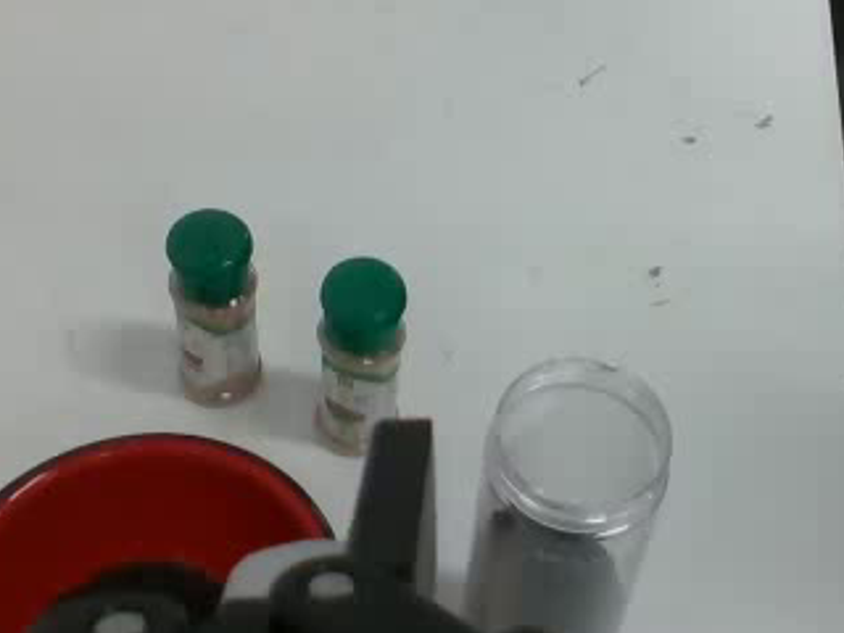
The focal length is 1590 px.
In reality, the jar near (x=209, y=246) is 34 millimeters wide.
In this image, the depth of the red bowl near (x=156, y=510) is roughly 673 millimeters.
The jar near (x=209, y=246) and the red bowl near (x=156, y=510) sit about 113 millimeters from each other.
